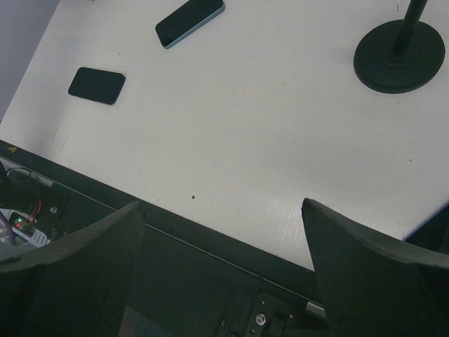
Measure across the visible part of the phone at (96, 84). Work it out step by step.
Real size ≈ 6.9 cm
Opposite edges: (93, 100), (100, 70)
Size in pixels = √((100 - 93)² + (100 - 70)²) = 31 px
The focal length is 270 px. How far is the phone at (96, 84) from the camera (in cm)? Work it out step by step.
Distance = focal length · real size / size in pixels = 270 · 6.9 / 31 = 60.1 cm
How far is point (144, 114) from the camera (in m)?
0.529
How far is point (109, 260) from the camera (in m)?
0.105
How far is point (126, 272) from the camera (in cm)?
12.2
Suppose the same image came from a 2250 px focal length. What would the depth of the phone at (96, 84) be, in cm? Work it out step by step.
Distance = focal length · real size / size in pixels = 2250 · 6.9 / 31 = 500.8 cm
